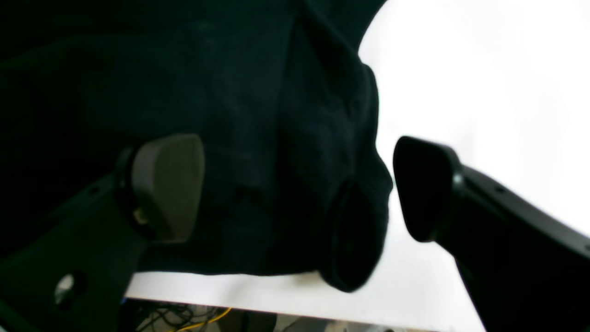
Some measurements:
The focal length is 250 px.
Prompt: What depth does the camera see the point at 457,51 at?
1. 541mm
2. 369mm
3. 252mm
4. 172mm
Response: 4

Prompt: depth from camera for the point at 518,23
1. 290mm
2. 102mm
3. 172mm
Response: 3

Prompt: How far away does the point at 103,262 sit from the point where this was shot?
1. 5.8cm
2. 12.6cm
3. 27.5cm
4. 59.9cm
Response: 1

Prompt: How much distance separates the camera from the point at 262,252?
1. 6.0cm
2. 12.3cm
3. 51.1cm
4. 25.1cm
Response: 2

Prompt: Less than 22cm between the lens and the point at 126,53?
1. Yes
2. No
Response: 1

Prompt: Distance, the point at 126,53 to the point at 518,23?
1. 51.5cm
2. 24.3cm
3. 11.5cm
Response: 2

